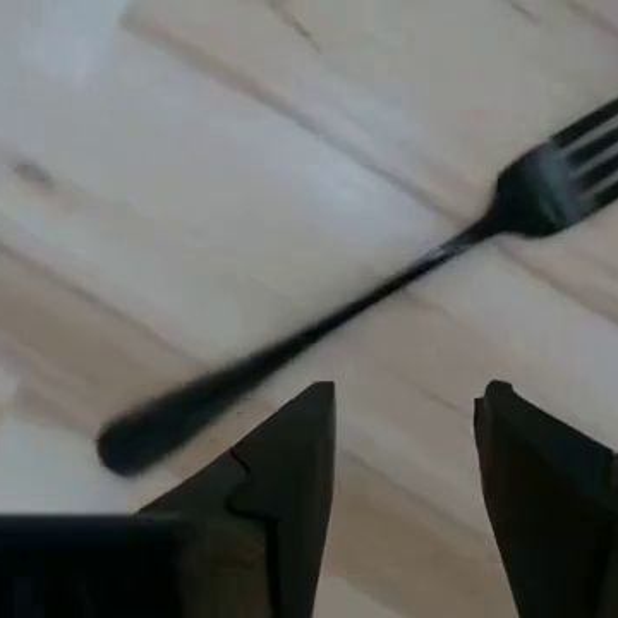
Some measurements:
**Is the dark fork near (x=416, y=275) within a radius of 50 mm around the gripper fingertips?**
No.

